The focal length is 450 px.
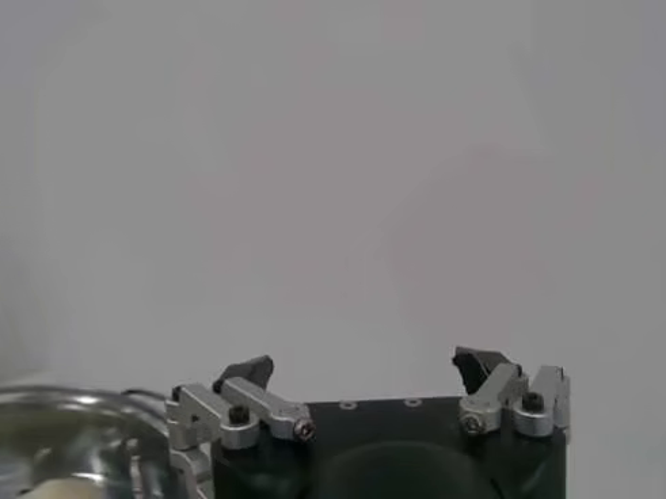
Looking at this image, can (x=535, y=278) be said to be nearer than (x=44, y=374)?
Yes

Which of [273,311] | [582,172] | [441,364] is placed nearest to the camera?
[582,172]

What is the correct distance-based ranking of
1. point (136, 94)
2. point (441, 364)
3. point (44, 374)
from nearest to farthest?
point (441, 364), point (136, 94), point (44, 374)

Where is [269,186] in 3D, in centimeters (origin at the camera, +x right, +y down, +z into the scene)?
(-7.0, -7.0, 49.9)

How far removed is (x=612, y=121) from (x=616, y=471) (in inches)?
11.21

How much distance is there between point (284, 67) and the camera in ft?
1.568

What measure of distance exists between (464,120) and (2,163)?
2.413 ft

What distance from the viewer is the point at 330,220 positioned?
1.524 feet

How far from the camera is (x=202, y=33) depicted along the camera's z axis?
52.6 centimetres

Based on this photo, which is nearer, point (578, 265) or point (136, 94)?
point (578, 265)

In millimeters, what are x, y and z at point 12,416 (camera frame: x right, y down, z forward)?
(-246, 129, 342)

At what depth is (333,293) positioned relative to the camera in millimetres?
475

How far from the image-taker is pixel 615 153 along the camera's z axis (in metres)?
0.338

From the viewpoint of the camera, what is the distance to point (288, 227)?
49.2 centimetres

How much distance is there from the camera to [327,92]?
455 mm

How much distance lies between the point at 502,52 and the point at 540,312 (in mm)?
220

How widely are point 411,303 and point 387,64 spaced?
22.7 centimetres

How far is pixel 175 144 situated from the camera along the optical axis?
561 mm

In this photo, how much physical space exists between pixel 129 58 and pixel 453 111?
435 millimetres

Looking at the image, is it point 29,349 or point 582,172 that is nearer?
point 582,172

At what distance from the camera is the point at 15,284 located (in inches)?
29.44

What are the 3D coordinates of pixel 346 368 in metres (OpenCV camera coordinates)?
(0.015, 0.128, 0.480)

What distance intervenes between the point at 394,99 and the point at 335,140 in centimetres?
7.1
